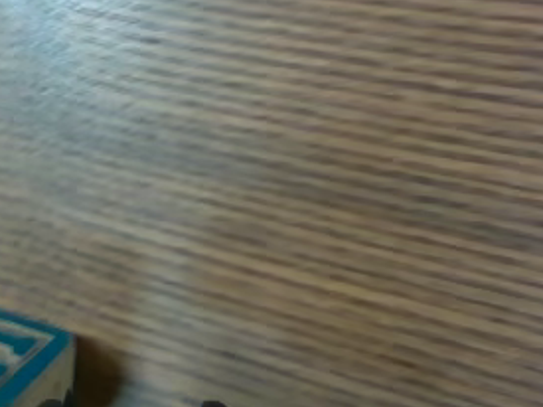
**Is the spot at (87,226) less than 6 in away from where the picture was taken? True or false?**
True.

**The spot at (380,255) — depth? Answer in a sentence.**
The spot at (380,255) has a depth from the camera of 4.2 in.

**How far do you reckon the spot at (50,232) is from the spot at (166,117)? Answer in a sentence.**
The real-world distance between the spot at (50,232) and the spot at (166,117) is approximately 1.3 in.

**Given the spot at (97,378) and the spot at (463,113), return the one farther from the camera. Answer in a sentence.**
Seen from the camera, of the spot at (97,378) and the spot at (463,113) the further one is the spot at (97,378).

